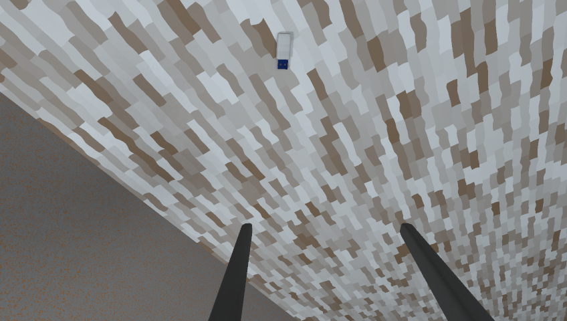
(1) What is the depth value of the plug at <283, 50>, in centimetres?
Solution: 32.1 centimetres.
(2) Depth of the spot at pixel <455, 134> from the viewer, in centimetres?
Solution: 42.5 centimetres.
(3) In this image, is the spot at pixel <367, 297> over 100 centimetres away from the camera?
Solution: No.
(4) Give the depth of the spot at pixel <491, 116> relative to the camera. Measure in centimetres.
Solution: 41.1 centimetres.
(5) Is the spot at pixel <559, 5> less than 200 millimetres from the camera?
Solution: No.
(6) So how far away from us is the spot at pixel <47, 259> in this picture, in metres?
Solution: 0.473 metres.
